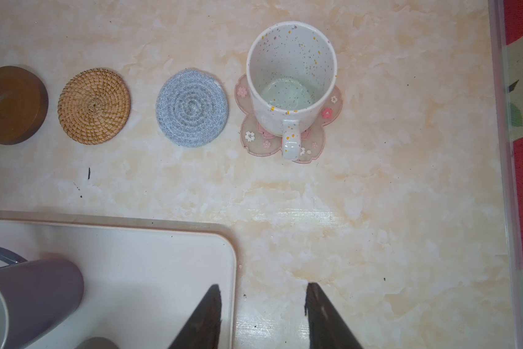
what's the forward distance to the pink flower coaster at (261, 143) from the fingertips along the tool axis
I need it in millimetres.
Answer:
Something like 223 mm.
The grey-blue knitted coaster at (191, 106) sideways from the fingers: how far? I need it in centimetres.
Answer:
My estimate is 10.0 cm to the left.
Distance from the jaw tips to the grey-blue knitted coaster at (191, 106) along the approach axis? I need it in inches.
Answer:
About 9.8 in.
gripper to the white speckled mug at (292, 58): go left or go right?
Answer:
Right, I think.
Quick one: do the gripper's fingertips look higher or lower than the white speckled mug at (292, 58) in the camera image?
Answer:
In the camera image, the gripper's fingertips appear lower than the white speckled mug at (292, 58).
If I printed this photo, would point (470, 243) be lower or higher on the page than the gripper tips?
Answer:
In the photo, point (470, 243) appears higher than the gripper tips.
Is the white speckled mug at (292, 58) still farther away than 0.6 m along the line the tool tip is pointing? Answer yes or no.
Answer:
No.
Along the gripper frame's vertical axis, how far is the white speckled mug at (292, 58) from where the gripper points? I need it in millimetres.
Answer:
Move the gripper 95 mm up.
